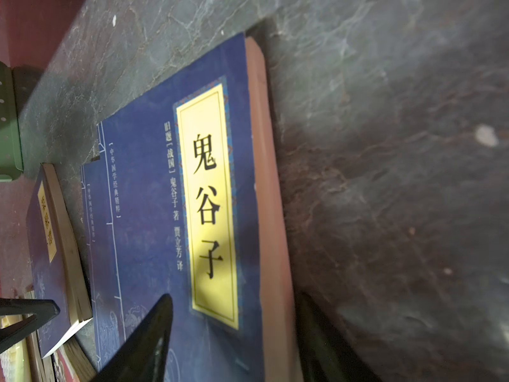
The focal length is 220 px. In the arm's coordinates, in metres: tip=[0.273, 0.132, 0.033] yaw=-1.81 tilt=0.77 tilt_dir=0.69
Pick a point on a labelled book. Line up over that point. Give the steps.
Labelled book: at (160, 199)
Spot straight below the gripper: (228, 308)
Error right in the picture ≈ -0.042 m
Error up in the picture ≈ 0.043 m
Picture right, in the arm's axes = (cos(yaw), sin(yaw)) = (cos(-1.81), sin(-1.81)) = (-0.237, -0.972)
Picture up, in the arm's axes = (-sin(yaw), cos(yaw)) = (0.972, -0.237)
Move = error right × picture right + error up × picture up = -0.042 × (-0.237, -0.972) + 0.043 × (0.972, -0.237) = (0.052, 0.031) m
Goal = tip + move = (0.273, 0.132) + (0.052, 0.031) = (0.325, 0.163) m
Length of the move = √(0.052² + 0.031²) = 0.061 m
Lined up before moving (within 0.02 m)? 0.061 ≥ 0.02, so no
